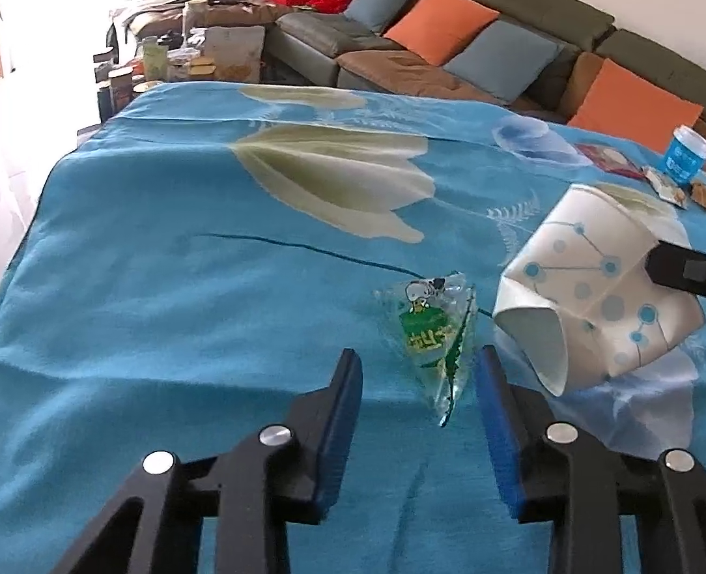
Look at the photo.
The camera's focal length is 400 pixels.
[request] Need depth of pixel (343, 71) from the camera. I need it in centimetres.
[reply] 134.3 centimetres.
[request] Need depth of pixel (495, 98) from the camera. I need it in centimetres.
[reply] 115.7 centimetres.
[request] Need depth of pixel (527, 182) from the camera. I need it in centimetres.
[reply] 25.2 centimetres.
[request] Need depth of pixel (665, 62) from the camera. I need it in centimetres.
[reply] 81.5 centimetres.
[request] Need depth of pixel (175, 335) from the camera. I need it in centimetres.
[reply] 13.9 centimetres.
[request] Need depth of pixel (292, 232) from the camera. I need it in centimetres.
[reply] 18.7 centimetres.
